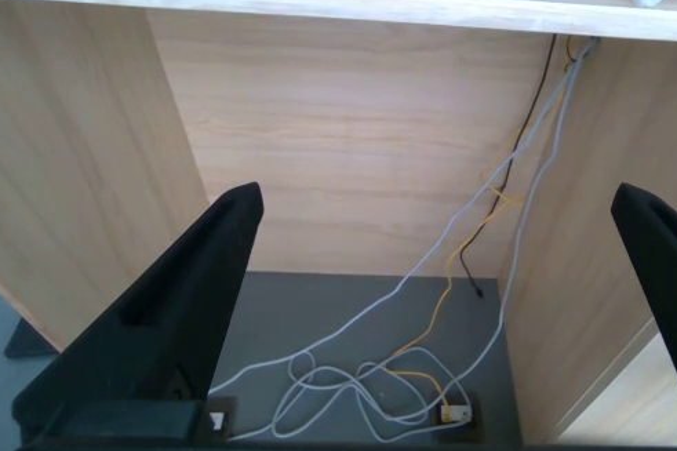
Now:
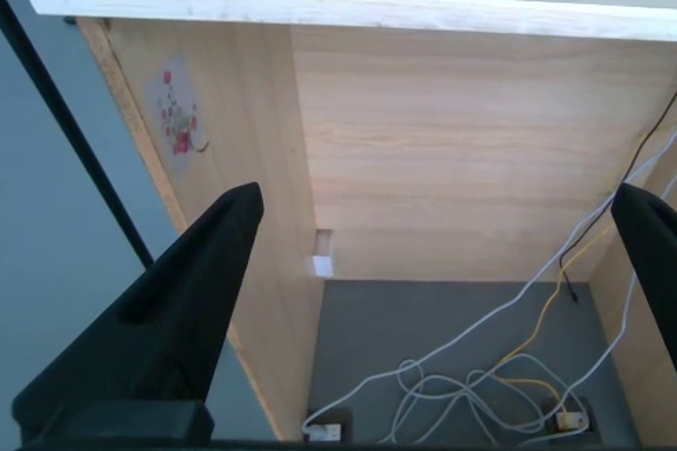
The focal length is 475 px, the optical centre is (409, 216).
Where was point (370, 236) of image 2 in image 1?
[269, 226]
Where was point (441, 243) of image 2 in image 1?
[342, 235]
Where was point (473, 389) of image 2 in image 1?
[361, 381]
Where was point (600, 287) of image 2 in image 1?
[503, 284]
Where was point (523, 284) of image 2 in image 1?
[431, 279]
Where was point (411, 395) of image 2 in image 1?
[298, 385]
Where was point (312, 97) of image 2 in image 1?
[182, 84]
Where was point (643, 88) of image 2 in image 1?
[507, 83]
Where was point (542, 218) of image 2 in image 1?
[437, 212]
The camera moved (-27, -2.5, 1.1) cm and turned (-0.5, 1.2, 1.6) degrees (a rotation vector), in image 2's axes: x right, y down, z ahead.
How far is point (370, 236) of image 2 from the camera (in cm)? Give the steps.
Same point in image 1: (269, 226)
Lens distortion: small
Without the rotation = (269, 226) rotated by (0.5, -1.2, -1.6) degrees = (258, 226)
Parallax in x = 258 - 370 = -112 px
Pixels from centre = 258 - 409 = -151 px
Depth = (focal length × move right - pixels from centre × move ahead) / parallax = (475 × (-27) - (-151) × 1.1) / (-112) = (-12825 - (-166.1)) / (-112) = -12658.9 / (-112) = 113.0 cm
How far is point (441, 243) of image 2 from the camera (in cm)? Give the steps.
Same point in image 1: (342, 235)
Lens distortion: small
Without the rotation = (342, 235) rotated by (0.5, -1.2, -1.6) degrees = (332, 233)
Parallax in x = 332 - 441 = -109 px
Pixels from centre = 332 - 409 = -77 px
Depth = (focal length × move right - pixels from centre × move ahead) / parallax = (475 × (-27) - (-77) × 1.1) / (-109) = (-12825 - (-84.7)) / (-109) = -12740.3 / (-109) = 116.9 cm
